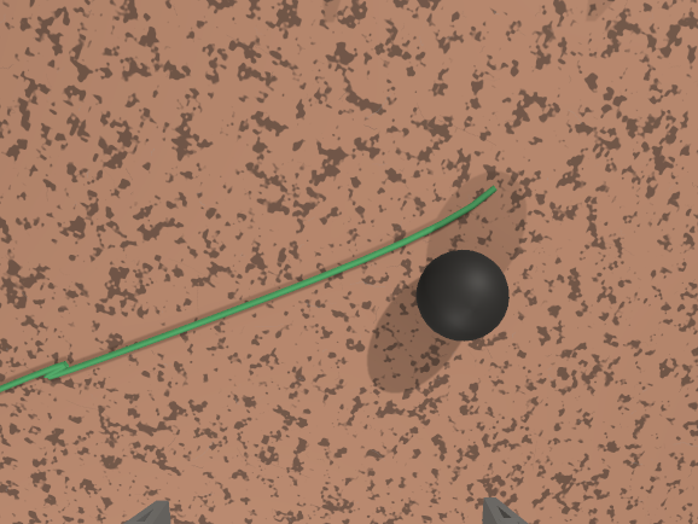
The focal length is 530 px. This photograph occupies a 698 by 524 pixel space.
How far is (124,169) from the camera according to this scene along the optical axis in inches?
9.40

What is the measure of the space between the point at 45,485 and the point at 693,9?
0.376m

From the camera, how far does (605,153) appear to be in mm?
239

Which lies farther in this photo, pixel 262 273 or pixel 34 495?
pixel 34 495

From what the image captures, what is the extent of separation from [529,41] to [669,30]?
0.061 m

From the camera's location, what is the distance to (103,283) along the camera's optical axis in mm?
249

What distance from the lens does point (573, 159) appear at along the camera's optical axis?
23.9cm

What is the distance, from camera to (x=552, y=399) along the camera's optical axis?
0.264m

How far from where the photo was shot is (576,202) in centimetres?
24.3

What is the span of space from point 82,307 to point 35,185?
0.058m

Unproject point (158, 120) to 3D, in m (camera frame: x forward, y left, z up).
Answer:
(0.235, 0.083, 0.062)

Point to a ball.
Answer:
(463, 295)

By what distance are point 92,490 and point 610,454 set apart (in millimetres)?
266

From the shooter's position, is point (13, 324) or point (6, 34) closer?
point (6, 34)

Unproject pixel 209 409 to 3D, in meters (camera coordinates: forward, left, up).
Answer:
(0.263, 0.069, -0.073)

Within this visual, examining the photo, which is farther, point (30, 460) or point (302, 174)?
point (30, 460)

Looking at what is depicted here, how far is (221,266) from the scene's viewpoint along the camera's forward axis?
0.814 feet

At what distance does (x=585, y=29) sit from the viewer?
22.8 cm
